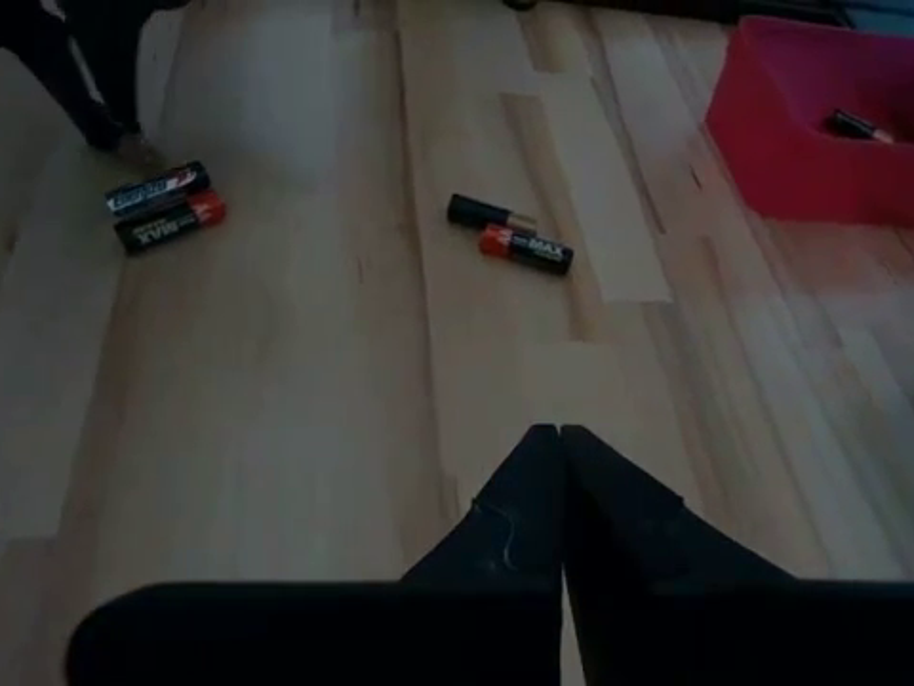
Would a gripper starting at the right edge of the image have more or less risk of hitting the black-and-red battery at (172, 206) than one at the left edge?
less
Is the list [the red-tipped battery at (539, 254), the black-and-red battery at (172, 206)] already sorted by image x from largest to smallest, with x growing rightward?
yes
